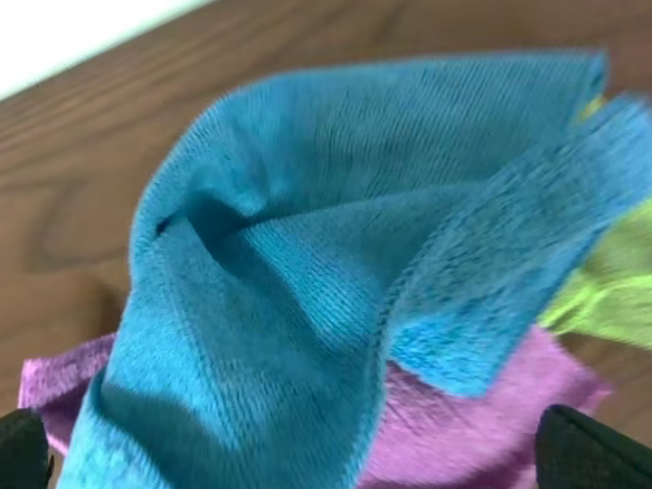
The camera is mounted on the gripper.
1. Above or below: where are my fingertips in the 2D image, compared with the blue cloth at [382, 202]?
Below.
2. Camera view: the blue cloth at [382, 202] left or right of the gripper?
Right.
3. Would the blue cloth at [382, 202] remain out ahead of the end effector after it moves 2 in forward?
Yes.
